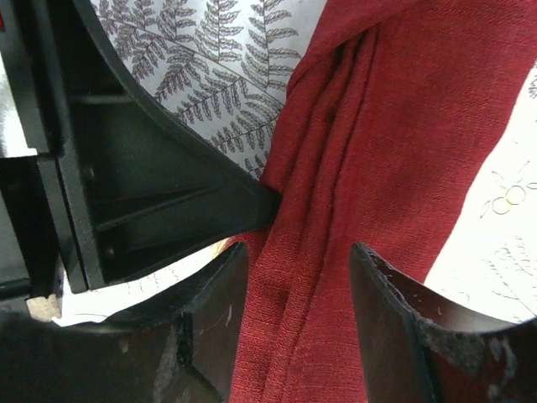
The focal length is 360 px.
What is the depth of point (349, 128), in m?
0.15
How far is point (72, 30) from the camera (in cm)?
9.5
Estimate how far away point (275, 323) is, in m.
0.17
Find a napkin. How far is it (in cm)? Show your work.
Position in the image: (377, 167)
Edge pixels: (274, 137), (452, 228)
Apparent size = sqrt((452 - 274)**2 + (228 - 137)**2) = 200 px
Real size ~ 9.0 cm
Distance from the camera = focal length * real size / apparent size = 360 * 9.0 / 200 = 16.2 cm
